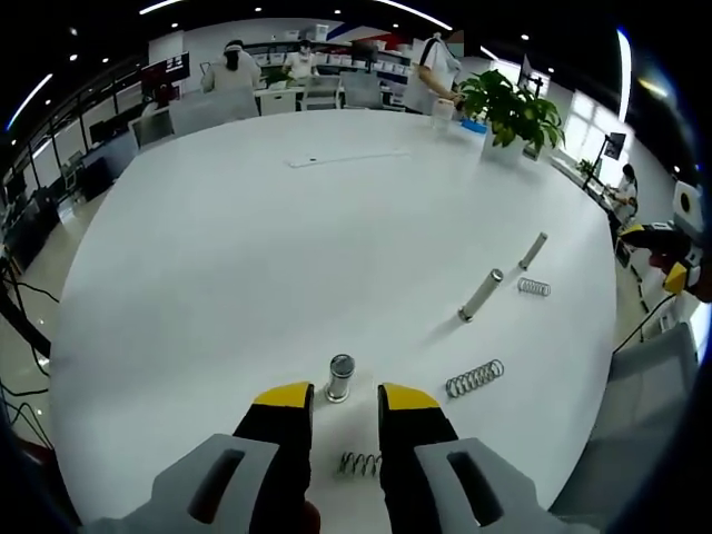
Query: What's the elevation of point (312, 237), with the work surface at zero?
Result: approximately 0mm
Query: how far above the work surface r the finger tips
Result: approximately 38mm
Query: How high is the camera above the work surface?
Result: approximately 163mm
